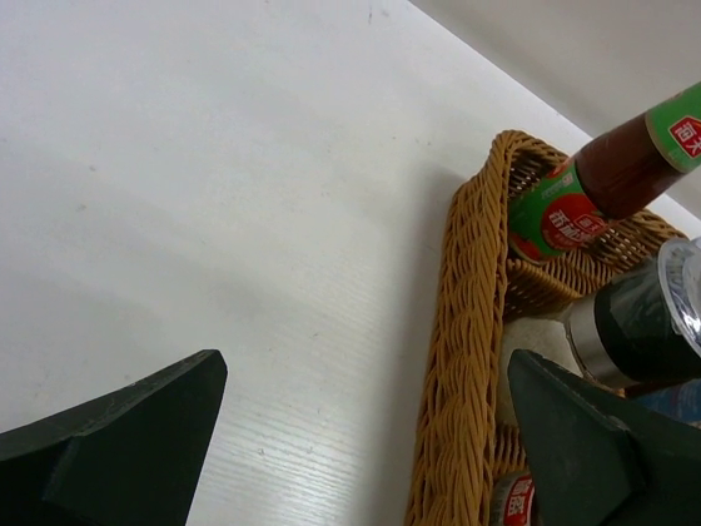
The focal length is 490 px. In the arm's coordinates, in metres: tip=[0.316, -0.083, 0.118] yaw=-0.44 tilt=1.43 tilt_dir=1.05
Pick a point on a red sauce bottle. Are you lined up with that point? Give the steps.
Red sauce bottle: pixel (637, 159)
Spot straight below the gripper: (256, 440)
Offset right in the image ≈ 0.156 m
Offset up in the image ≈ 0.145 m
Image right, in the arm's axes = (cos(yaw), sin(yaw)) = (cos(-0.44), sin(-0.44)) = (0.905, -0.426)
Image up, in the arm's axes = (-sin(yaw), cos(yaw)) = (0.426, 0.905)
Move = offset right × image right + offset up × image up = 0.156 × (0.905, -0.426) + 0.145 × (0.426, 0.905) = (0.203, 0.065) m
New position = tip + move = (0.316, -0.083) + (0.203, 0.065) = (0.519, -0.018) m
Length of the move = √(0.203² + 0.065²) = 0.213 m
Lined up (within 0.02 m)? 0.213 ≥ 0.02, so no
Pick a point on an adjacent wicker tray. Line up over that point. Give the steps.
Adjacent wicker tray: pixel (487, 288)
Spot straight below the gripper: (256, 440)
Offset right in the image ≈ 0.095 m
Offset up in the image ≈ 0.078 m
Image right, in the arm's axes = (cos(yaw), sin(yaw)) = (cos(-0.44), sin(-0.44)) = (0.905, -0.426)
Image up, in the arm's axes = (-sin(yaw), cos(yaw)) = (0.426, 0.905)
Move = offset right × image right + offset up × image up = 0.095 × (0.905, -0.426) + 0.078 × (0.426, 0.905) = (0.119, 0.030) m
New position = tip + move = (0.316, -0.083) + (0.119, 0.030) = (0.435, -0.053) m
Length of the move = √(0.119² + 0.030²) = 0.123 m
Lined up before the move (within 0.02 m)? 0.123 ≥ 0.02, so no
